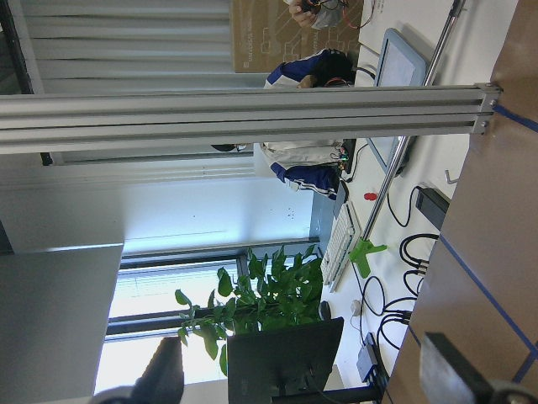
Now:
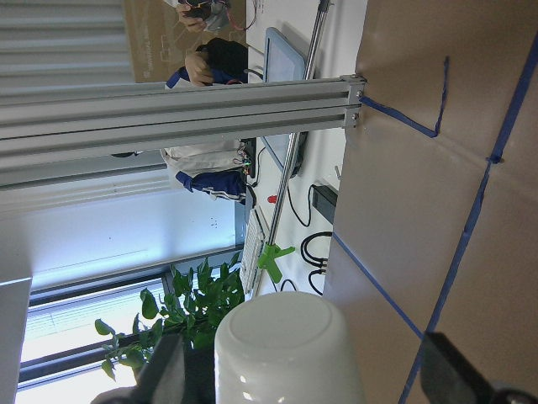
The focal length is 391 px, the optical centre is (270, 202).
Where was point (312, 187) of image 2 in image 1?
[416, 188]
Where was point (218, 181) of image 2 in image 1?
[310, 174]
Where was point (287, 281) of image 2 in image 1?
[373, 278]
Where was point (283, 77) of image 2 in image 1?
[400, 78]
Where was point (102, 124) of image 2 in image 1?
[258, 117]
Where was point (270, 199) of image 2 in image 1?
[366, 196]
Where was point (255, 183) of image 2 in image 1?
[349, 179]
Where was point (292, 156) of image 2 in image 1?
[400, 157]
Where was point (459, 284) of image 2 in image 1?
out of view
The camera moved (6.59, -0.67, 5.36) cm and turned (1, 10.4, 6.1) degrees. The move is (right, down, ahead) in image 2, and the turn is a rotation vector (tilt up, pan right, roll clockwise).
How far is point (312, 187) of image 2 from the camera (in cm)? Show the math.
Match in image 1: (416, 188)
Lens distortion: small
Corrected for the turn = (416, 188) rotated by (-1, -10.4, -6.1) degrees = (338, 184)
Disparity in x = 338 - 312 = 26 px
Pixels from centre = 338 - 270 = 68 px
Depth = (focal length * move right - pixels from centre * move ahead) / disparity = (391 * 6.59 - 68 * 5.36) / 26 = (2576.69 - 364.48) / 26 = 2212.21 / 26 = 85.1 cm
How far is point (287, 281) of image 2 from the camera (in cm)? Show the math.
Match in image 1: (373, 278)
Lens distortion: small
Corrected for the turn = (373, 278) rotated by (-1, -10.4, -6.1) degrees = (308, 275)
Disparity in x = 308 - 287 = 21 px
Pixels from centre = 308 - 270 = 38 px
Depth = (focal length * move right - pixels from centre * move ahead) / disparity = (391 * 6.59 - 38 * 5.36) / 21 = (2576.69 - 203.68) / 21 = 2373.01 / 21 = 113.0 cm
